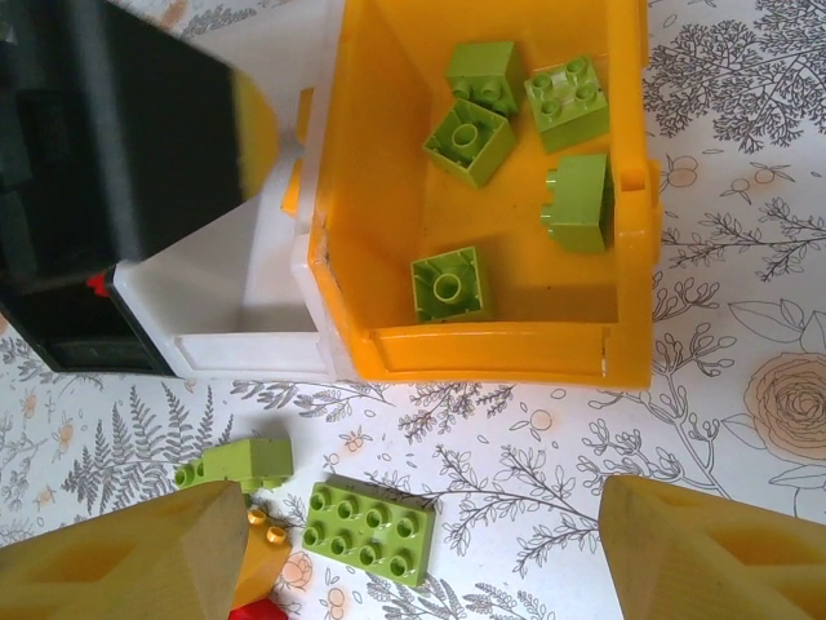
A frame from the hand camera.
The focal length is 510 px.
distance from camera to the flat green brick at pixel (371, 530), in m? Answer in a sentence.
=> The camera sees the flat green brick at pixel (371, 530) at a depth of 0.227 meters.
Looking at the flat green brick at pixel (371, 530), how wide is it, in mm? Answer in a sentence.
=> The breadth of the flat green brick at pixel (371, 530) is about 30 millimeters.
